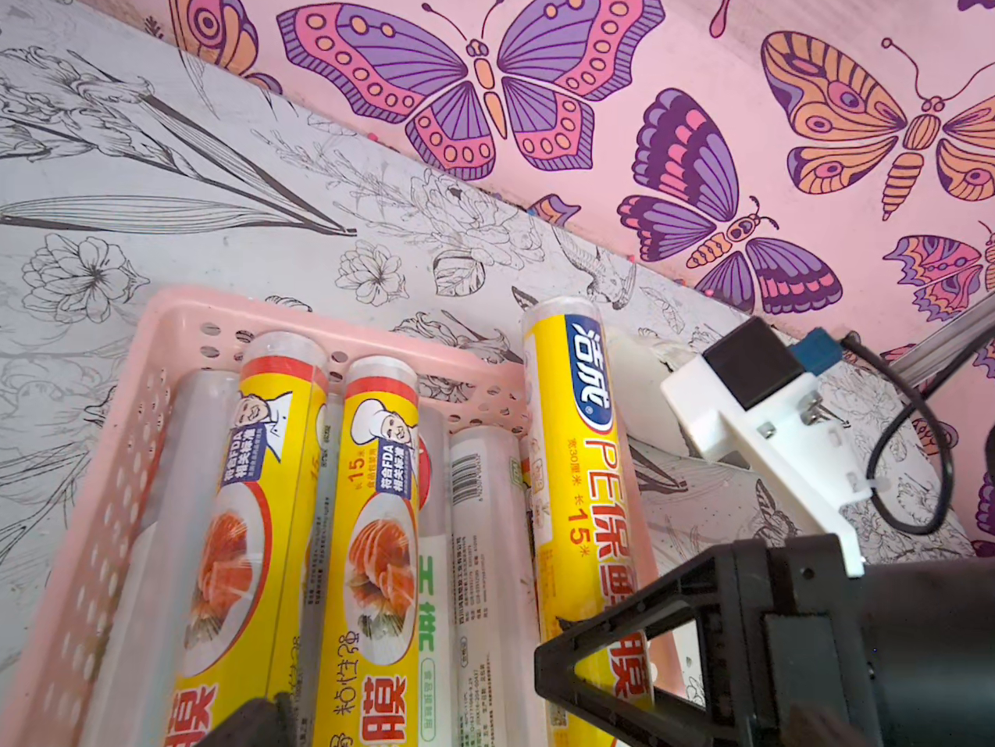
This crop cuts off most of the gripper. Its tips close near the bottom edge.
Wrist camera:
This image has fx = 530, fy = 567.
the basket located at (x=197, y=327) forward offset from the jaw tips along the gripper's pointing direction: 7.0 inches
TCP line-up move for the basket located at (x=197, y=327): left: 6.3 inches / up: 0.7 inches
